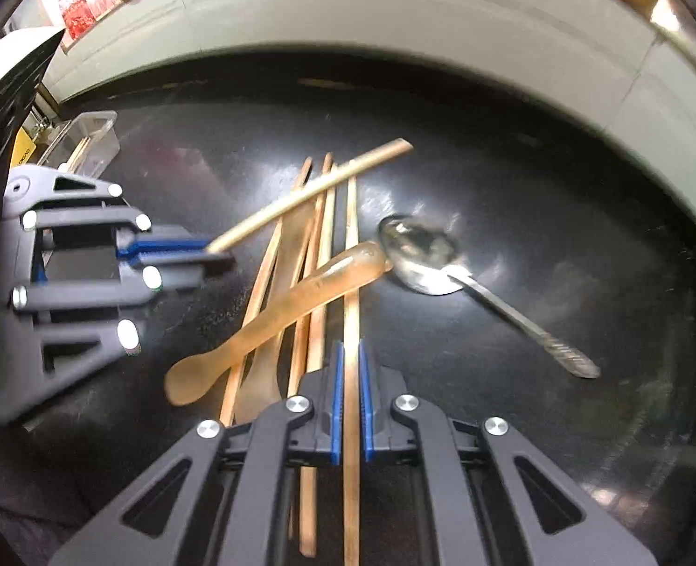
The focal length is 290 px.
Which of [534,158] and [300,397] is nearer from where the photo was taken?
[300,397]

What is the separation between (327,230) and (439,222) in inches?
2.75

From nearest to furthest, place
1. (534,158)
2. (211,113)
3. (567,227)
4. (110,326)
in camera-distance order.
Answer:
(110,326)
(567,227)
(534,158)
(211,113)

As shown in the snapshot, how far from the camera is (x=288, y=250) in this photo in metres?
0.162

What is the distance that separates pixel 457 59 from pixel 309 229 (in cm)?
19.0

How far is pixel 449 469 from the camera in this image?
5.4cm

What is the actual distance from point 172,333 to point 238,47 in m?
0.297

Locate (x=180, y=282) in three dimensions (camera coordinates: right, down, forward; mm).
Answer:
(-76, 0, 114)

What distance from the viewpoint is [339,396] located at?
9.0 centimetres

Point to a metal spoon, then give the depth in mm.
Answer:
(420, 257), 160 mm

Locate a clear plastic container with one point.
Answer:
[84,132]

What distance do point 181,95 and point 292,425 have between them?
0.383 meters

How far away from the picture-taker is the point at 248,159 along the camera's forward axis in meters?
0.199

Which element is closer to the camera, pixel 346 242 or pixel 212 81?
pixel 346 242

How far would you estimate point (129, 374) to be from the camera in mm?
146

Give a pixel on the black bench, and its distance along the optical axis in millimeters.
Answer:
(537, 182), 179 millimeters

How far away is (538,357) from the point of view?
0.137m

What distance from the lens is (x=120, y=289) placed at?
89 mm

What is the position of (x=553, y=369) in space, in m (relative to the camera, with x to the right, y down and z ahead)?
(0.122, 0.052, 0.134)

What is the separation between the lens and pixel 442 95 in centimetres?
19.8
